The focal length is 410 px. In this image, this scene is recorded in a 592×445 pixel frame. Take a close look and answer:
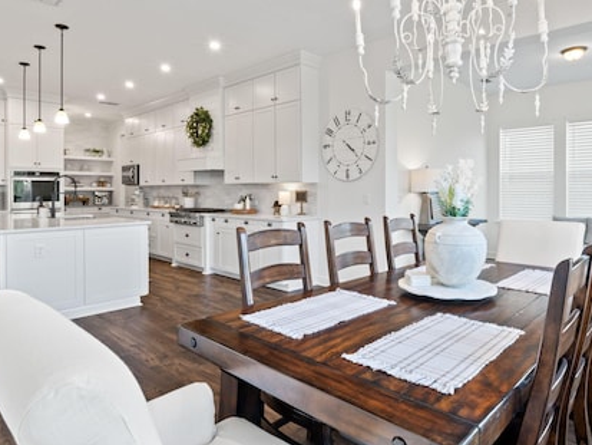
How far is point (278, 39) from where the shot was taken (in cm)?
435

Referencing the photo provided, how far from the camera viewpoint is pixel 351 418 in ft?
3.17

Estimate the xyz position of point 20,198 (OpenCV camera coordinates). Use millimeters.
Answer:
(-4502, -423, 7208)

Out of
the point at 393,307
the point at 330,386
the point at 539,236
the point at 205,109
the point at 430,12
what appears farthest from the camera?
the point at 205,109

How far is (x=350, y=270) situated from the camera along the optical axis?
15.8 feet

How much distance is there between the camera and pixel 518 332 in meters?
1.37

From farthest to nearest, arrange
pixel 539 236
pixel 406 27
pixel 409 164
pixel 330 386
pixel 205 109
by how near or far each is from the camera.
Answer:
pixel 205 109 → pixel 409 164 → pixel 406 27 → pixel 539 236 → pixel 330 386

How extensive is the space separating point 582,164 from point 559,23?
3525mm

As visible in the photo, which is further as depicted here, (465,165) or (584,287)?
(465,165)

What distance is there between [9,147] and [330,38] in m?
5.74

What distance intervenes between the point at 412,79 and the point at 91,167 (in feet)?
28.0

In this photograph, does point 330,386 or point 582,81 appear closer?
point 330,386

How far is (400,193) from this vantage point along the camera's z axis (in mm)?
4784

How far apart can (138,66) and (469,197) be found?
16.4 ft

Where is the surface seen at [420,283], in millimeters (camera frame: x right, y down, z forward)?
(585, 278, 1906)

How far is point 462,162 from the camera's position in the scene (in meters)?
1.78

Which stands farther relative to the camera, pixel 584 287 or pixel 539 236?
pixel 539 236

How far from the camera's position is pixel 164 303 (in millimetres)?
4571

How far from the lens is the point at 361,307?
1.69m

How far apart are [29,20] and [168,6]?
1424 millimetres

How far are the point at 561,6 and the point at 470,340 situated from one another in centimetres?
305

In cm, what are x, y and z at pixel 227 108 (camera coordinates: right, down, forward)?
(-98, -167, 598)

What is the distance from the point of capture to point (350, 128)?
462 centimetres
